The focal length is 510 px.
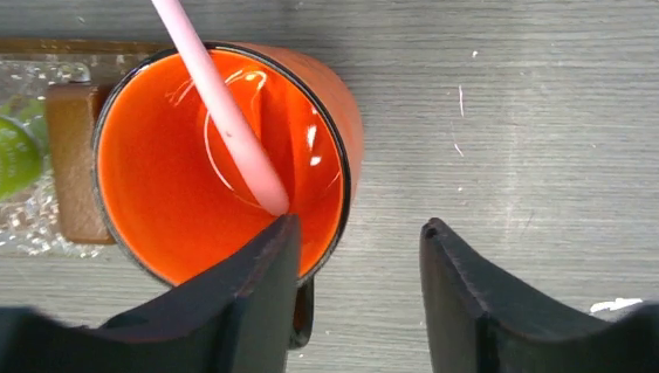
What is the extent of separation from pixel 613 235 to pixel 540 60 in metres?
0.107

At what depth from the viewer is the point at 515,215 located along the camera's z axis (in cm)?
27.5

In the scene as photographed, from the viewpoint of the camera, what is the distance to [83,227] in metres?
0.189

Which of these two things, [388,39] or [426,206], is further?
[426,206]

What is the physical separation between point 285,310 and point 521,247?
18.8 centimetres

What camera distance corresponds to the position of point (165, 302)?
0.293 ft

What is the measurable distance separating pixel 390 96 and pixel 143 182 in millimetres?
134

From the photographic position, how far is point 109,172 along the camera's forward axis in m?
0.175

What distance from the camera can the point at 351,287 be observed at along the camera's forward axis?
0.299 m

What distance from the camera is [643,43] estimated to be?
0.242 metres

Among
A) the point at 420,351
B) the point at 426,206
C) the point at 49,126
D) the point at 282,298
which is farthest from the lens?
the point at 420,351

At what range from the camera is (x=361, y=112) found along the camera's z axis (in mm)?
270

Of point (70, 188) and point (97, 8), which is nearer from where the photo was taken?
point (70, 188)

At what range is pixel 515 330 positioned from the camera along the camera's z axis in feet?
0.218

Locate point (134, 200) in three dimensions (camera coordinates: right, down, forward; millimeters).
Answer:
(-68, 5, 184)

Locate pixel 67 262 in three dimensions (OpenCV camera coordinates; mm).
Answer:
(-157, 45, 317)

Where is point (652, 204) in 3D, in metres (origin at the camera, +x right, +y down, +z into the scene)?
(0.177, 0.010, 0.263)

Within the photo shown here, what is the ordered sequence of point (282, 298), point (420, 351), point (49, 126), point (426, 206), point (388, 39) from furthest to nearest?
point (420, 351), point (426, 206), point (388, 39), point (49, 126), point (282, 298)

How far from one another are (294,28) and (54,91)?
0.123 m

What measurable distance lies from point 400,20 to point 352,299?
0.161 meters

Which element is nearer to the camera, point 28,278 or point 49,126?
point 49,126

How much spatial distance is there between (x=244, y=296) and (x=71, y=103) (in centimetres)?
12.1

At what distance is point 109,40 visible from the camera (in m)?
0.276
